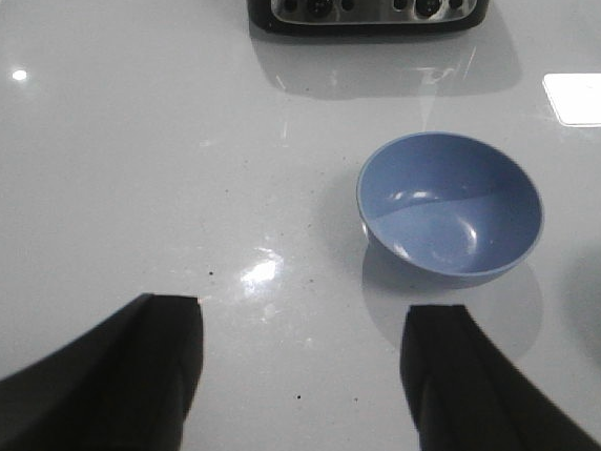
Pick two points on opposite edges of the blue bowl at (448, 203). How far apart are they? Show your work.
True size ≈ 13.2 cm
Opposite edges: (368, 161), (531, 249)
Size in pixels = √((531 − 368)² + (249 − 161)²) = 185 px
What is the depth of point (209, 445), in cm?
32.6
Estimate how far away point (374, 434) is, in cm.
33.2
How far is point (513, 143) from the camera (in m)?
0.491
